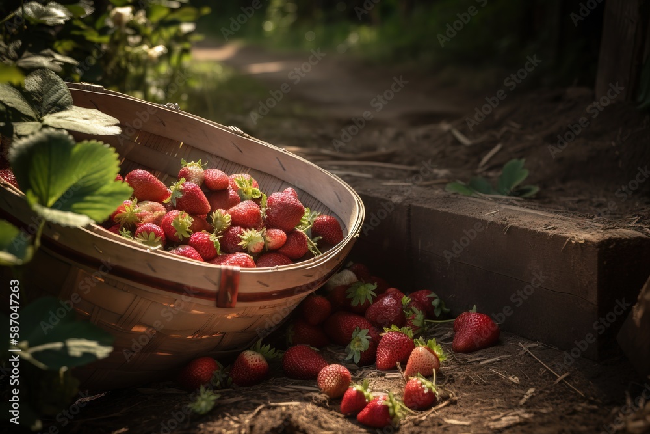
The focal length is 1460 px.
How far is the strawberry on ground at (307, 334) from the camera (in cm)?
119.1
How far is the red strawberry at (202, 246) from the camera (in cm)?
113.4
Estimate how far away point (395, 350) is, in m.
1.146
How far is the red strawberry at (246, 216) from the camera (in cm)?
117.4
